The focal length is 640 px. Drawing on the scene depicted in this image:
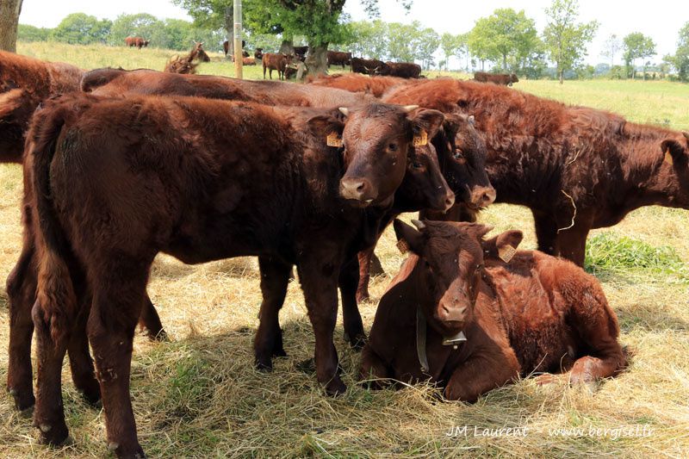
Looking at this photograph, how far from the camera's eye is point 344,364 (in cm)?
495

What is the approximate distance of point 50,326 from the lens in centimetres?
352

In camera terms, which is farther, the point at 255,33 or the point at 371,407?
the point at 255,33

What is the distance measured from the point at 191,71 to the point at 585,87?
45.5 metres

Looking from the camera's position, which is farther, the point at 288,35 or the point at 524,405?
the point at 288,35

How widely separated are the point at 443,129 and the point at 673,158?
8.90 ft

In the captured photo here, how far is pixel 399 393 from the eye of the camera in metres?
4.35

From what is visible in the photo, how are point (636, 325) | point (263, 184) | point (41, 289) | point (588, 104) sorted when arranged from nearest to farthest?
point (41, 289) < point (263, 184) < point (636, 325) < point (588, 104)

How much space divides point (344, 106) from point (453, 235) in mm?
1615

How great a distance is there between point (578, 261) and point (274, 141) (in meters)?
3.89

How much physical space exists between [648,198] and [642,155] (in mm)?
485

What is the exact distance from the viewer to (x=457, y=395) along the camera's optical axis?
439 cm

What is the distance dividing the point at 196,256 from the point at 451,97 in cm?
372

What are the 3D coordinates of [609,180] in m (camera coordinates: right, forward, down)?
(2.76, 6.63, -0.51)

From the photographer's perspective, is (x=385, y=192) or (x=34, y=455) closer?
(x=34, y=455)

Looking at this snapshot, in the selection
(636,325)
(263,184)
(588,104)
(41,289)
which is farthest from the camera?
(588,104)

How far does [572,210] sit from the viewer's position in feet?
21.6

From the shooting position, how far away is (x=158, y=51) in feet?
135

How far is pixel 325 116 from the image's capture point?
437cm

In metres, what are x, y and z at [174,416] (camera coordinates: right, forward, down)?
(-1.08, 4.04, 1.19)

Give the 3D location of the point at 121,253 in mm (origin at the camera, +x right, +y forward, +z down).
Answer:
(-1184, 3373, 128)

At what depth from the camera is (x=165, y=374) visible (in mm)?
4613

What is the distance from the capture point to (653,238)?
29.9 ft
